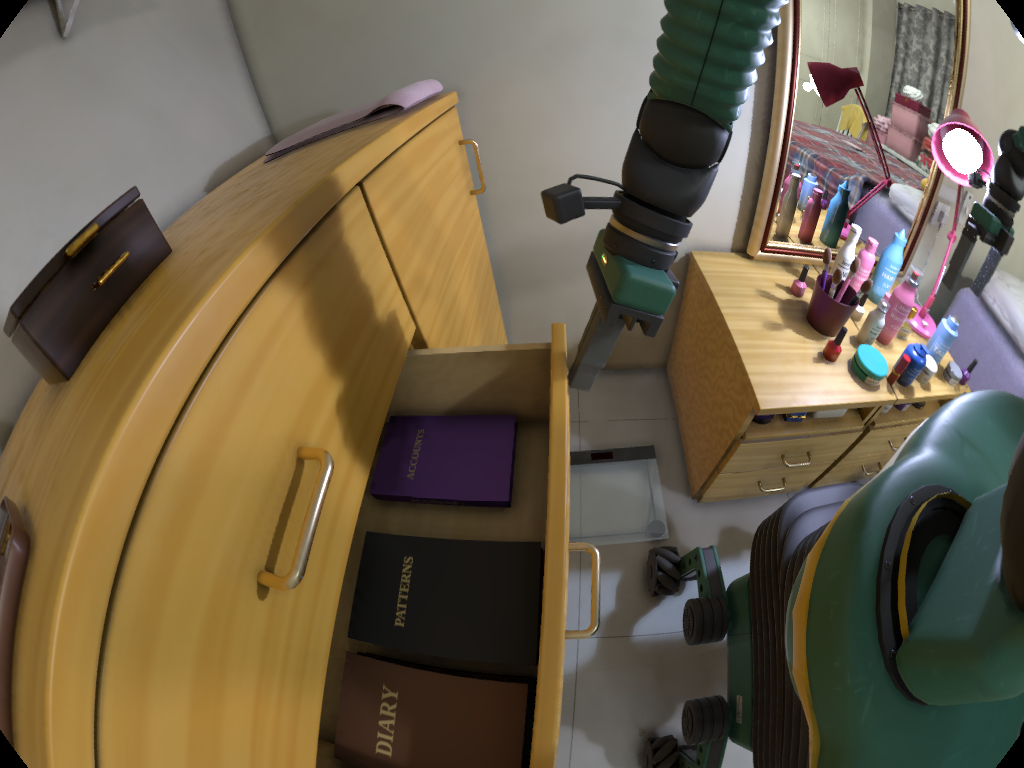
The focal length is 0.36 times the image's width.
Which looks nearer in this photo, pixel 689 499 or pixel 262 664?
pixel 262 664

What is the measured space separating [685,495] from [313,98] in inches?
52.42

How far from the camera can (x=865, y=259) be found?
552 millimetres

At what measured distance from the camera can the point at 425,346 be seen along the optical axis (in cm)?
46.7

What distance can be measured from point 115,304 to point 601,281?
0.439 metres

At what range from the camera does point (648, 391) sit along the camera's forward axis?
1.121 meters

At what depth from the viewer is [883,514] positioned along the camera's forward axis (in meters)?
0.120

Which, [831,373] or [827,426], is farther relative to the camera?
[827,426]

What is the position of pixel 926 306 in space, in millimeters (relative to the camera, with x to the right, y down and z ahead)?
(1064, -199, 508)

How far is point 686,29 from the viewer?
0.126 m

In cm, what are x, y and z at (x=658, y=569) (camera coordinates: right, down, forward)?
(32.3, 41.0, 70.9)

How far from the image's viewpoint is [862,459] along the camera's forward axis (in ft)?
2.168

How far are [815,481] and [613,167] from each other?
0.983 m

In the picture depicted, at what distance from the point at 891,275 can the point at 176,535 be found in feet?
4.005

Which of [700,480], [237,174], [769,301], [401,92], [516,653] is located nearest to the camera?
[516,653]

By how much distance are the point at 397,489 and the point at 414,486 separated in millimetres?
25

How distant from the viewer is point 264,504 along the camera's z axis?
18.4cm

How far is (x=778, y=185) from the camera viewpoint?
1.957 feet

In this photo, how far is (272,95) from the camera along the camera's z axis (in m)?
0.541

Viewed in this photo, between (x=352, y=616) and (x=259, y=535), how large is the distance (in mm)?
210

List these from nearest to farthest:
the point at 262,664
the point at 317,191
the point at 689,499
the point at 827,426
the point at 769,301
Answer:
the point at 262,664, the point at 317,191, the point at 827,426, the point at 769,301, the point at 689,499

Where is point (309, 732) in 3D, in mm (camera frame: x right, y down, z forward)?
(-150, 258, 159)

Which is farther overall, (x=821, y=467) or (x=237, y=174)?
(x=821, y=467)
